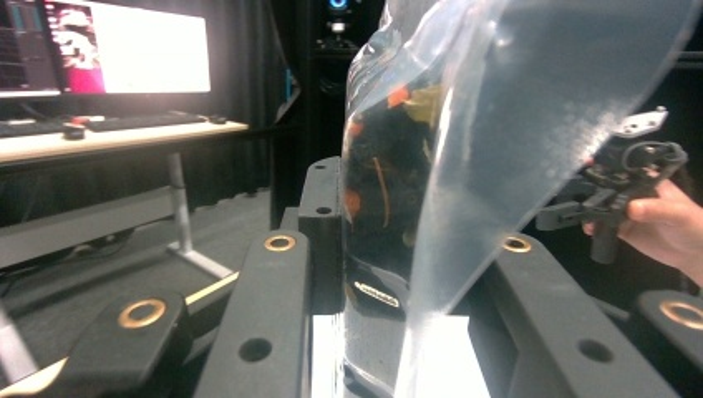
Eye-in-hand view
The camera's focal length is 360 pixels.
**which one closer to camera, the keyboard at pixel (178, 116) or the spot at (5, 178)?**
spot at (5, 178)

